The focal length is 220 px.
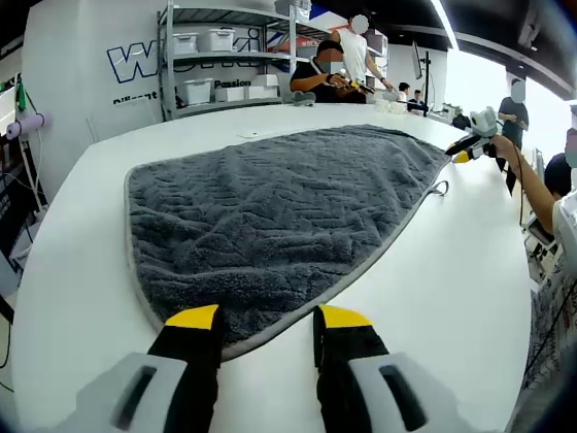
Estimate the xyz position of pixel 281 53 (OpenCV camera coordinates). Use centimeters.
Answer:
(-6.0, -233.3, 247.1)

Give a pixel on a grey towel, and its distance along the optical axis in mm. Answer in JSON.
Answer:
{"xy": [273, 218], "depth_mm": 193}

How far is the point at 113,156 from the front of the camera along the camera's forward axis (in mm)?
414

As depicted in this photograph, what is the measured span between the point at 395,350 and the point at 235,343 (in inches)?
3.71

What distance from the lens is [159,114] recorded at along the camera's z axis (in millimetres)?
1958

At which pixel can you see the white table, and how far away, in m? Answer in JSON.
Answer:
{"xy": [437, 269], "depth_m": 0.152}

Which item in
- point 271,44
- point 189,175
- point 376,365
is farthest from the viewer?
point 271,44

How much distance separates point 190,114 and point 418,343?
263.3 centimetres

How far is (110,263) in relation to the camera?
0.470ft

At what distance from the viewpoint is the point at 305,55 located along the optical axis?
2507 mm

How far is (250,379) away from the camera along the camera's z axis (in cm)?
9.0

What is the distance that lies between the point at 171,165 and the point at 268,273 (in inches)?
9.97

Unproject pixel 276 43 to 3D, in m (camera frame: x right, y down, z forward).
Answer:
(-0.134, -2.562, 2.482)

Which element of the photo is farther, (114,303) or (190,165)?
(190,165)

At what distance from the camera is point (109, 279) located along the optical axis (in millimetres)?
129

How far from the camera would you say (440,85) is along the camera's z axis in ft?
14.07

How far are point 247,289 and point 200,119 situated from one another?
83.4 centimetres

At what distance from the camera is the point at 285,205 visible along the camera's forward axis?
0.690 feet
